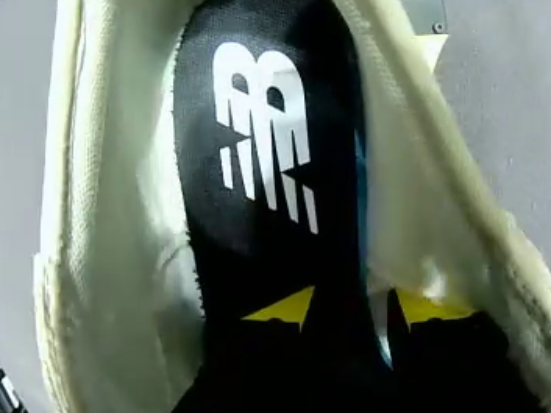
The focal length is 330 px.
<question>Depth reading at point 537,112?</question>
<answer>11.1 cm</answer>
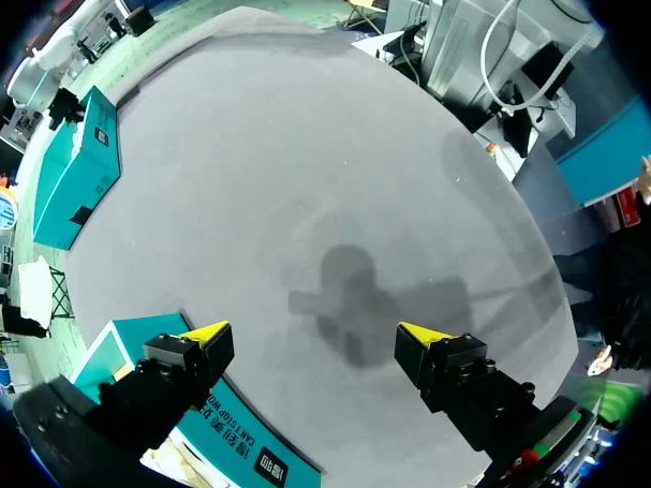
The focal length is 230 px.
<question>Depth reading at point 232,201?</question>
<answer>32.0 cm</answer>
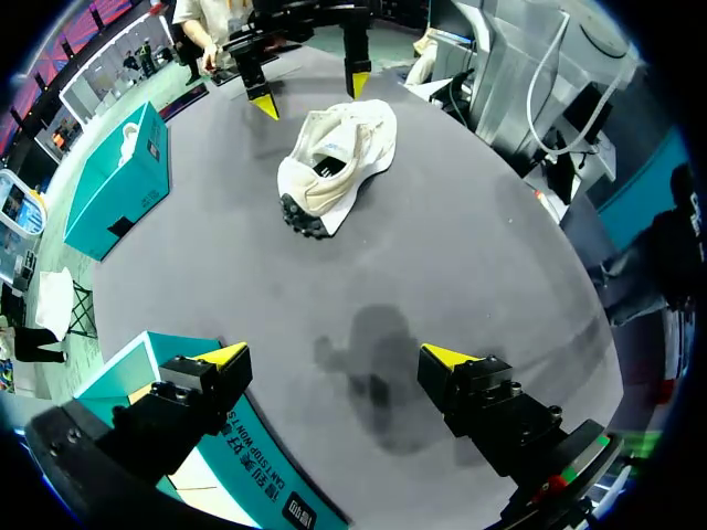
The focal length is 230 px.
<question>Depth reading at the sneaker at pixel 333,166?</question>
<answer>32.6 cm</answer>
